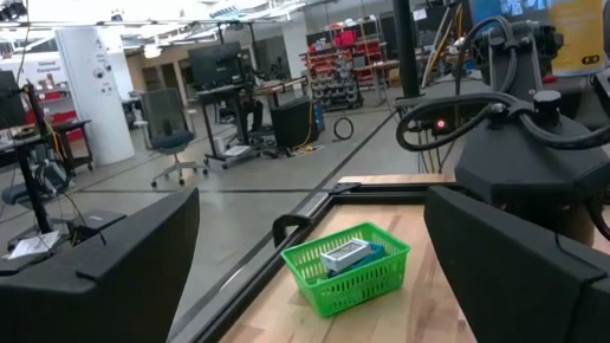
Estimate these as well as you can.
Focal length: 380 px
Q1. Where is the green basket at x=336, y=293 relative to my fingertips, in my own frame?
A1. right by 6.0 centimeters; down by 30.2 centimeters; forward by 29.0 centimeters

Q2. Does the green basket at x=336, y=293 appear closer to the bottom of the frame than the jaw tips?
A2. yes

